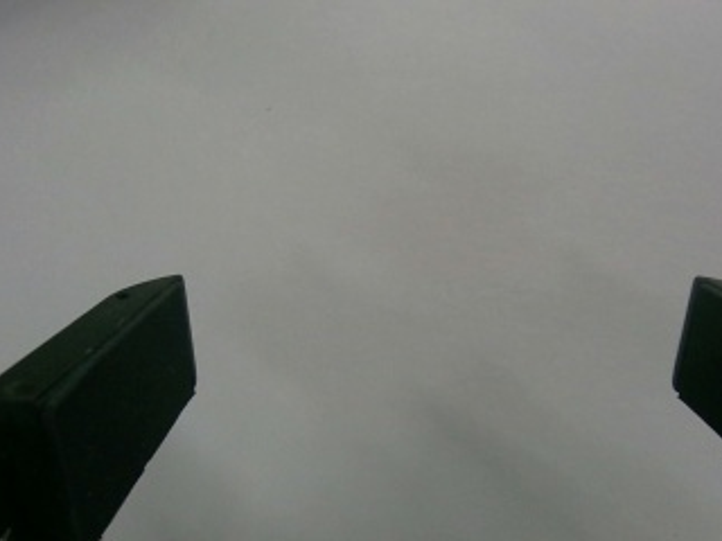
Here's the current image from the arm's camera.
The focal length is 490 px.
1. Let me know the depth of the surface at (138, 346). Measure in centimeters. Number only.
7.6
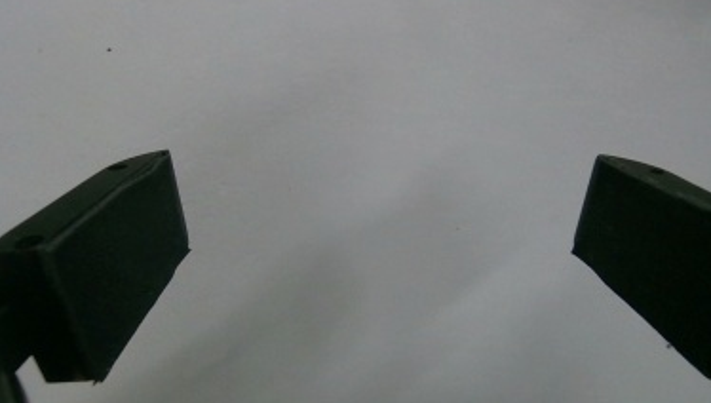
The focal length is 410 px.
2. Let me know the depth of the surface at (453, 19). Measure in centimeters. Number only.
20.4
